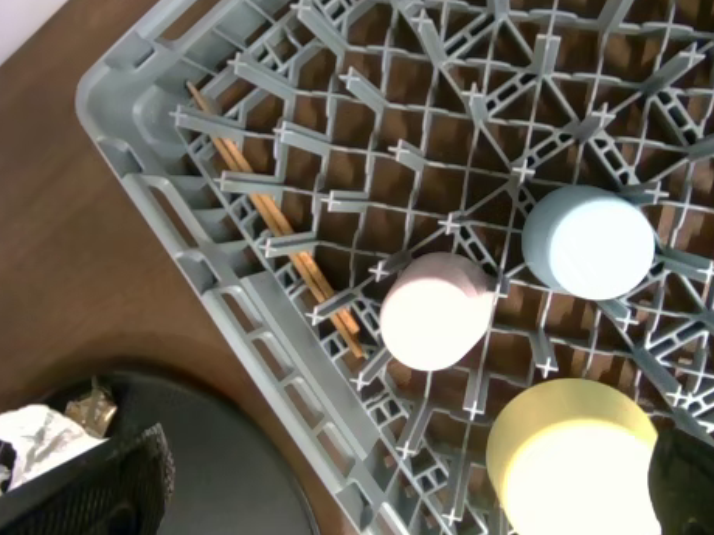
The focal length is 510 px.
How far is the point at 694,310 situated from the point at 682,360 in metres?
0.038

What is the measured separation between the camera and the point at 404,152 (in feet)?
1.155

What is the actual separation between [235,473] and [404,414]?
0.176 m

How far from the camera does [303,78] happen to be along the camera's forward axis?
405 millimetres

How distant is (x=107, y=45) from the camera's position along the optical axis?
1.515 ft

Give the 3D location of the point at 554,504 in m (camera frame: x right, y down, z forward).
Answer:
(0.123, 0.148, 0.301)

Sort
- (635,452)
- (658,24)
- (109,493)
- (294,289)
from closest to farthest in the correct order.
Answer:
1. (109,493)
2. (635,452)
3. (658,24)
4. (294,289)

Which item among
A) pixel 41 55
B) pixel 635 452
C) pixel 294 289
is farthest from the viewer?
pixel 41 55

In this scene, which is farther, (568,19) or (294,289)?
(294,289)

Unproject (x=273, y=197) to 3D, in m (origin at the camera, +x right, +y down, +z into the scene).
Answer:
(-0.066, -0.056, 0.415)

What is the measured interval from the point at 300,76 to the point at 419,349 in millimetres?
242

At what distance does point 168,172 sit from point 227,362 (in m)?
0.170

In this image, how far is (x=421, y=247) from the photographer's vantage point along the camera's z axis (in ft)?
1.275

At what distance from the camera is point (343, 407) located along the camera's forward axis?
0.395 m

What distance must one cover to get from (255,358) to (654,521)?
269 mm

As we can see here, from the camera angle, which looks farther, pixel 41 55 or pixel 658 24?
pixel 41 55

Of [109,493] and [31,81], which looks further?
[31,81]

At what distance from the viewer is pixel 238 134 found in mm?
415

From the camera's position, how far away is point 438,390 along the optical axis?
40.2 centimetres

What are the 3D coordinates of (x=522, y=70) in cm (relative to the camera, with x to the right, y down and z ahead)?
(11.9, -14.2, 35.1)

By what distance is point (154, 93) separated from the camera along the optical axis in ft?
1.285

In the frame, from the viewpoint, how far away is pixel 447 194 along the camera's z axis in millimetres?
383

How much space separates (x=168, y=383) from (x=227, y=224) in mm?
161
